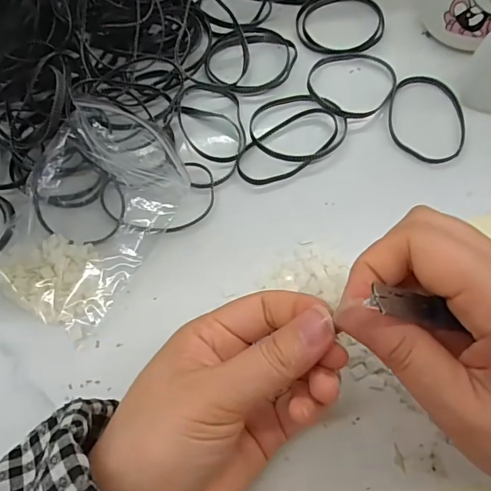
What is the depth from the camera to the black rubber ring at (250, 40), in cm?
32.4
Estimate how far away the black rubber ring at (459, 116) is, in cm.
29.9
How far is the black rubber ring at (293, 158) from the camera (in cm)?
29.5
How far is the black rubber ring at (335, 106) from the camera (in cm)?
31.2
